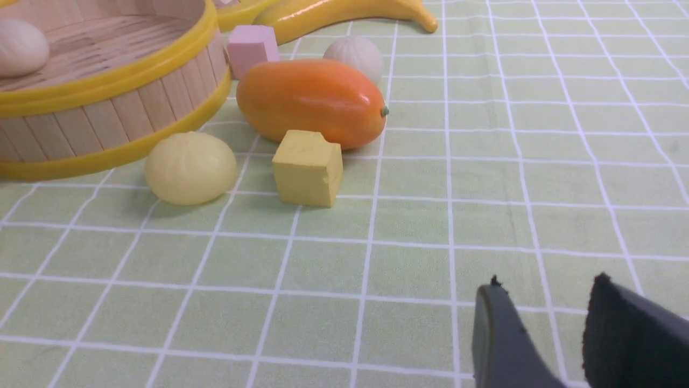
The spot at pixel (x=103, y=34) and the spot at pixel (x=240, y=222): which one is nearer to the camera?
the spot at pixel (x=240, y=222)
is the spot at pixel (x=593, y=360) behind the spot at pixel (x=20, y=75) depth-wise
no
Give me the depth of the spot at pixel (x=53, y=303).
~28.0 cm
depth from camera for the spot at pixel (x=201, y=181)
~30.8 cm
Distance of the spot at pixel (x=576, y=240) from the lens?
~27.4 cm
Any idea how far the spot at pixel (x=576, y=240) is from the spot at pixel (x=20, y=75)?
~44.0 cm
